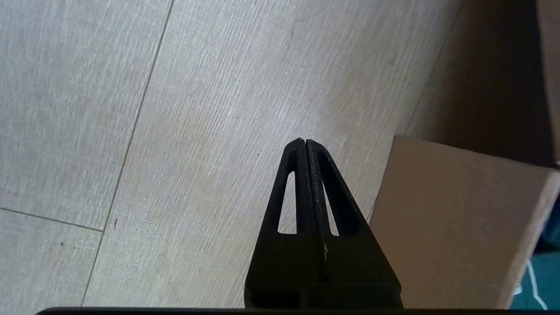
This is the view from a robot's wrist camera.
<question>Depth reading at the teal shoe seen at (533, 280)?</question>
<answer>0.219 metres</answer>
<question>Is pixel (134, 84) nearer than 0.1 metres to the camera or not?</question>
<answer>no</answer>
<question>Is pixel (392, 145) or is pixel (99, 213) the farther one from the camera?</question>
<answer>pixel (392, 145)</answer>
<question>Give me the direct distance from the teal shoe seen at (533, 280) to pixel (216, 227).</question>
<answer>0.254 metres</answer>
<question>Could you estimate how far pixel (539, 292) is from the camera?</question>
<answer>0.221 metres</answer>
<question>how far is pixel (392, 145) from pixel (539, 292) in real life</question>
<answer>0.159 metres</answer>
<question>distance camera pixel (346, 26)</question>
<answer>0.224 metres</answer>
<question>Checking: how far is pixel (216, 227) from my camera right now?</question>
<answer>0.234 metres</answer>
